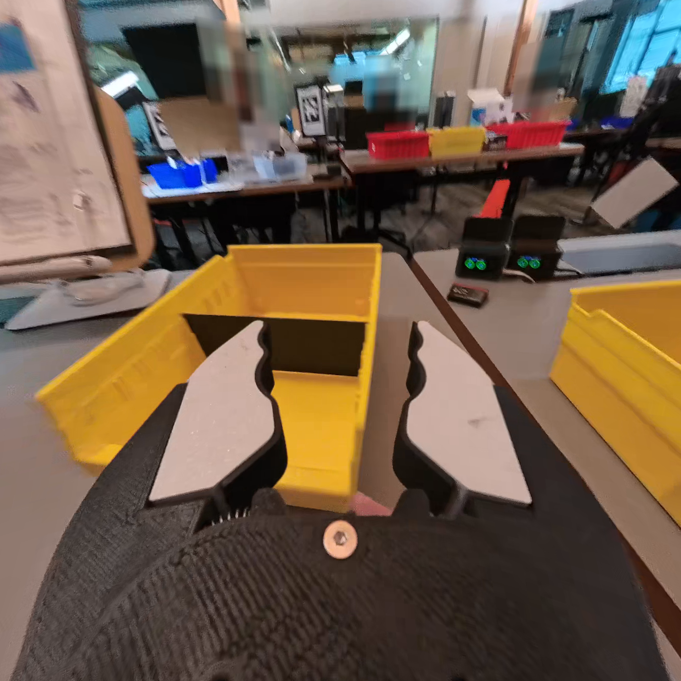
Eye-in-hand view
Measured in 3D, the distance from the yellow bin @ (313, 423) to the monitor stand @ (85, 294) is 20 inches.
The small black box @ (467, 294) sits 18 inches from the camera.
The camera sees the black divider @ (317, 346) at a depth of 12 inches.
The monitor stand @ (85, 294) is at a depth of 20 inches.
